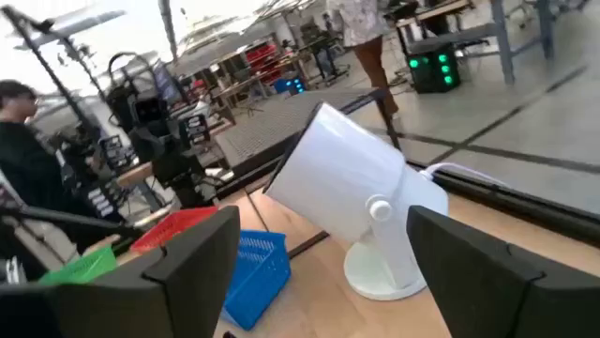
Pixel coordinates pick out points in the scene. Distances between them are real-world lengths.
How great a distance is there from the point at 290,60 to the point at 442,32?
2195 mm

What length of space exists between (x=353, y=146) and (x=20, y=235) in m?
0.78

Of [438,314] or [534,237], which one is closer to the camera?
[438,314]

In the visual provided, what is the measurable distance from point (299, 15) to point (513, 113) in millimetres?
3365

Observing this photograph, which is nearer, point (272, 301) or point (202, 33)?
point (272, 301)

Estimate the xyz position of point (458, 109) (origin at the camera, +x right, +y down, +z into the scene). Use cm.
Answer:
(137.7, -49.1, 260.4)

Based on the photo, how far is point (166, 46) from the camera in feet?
13.42

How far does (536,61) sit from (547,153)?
5.575 feet

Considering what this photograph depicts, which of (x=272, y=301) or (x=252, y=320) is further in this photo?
(x=272, y=301)

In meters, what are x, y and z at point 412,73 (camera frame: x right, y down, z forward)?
(1.240, -1.007, 3.295)

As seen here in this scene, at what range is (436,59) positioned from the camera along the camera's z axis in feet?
9.74

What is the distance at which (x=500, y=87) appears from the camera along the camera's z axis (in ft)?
8.62

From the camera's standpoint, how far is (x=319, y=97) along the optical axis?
54.1 cm

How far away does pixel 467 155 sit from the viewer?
1.94 m

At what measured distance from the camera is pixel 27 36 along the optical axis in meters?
1.75

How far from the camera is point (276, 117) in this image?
1.791ft

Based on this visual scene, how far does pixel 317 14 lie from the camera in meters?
4.58

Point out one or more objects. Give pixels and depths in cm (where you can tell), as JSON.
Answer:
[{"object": "person", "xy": [23, 160]}, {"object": "white lamp", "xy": [356, 201], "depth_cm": 25.1}]
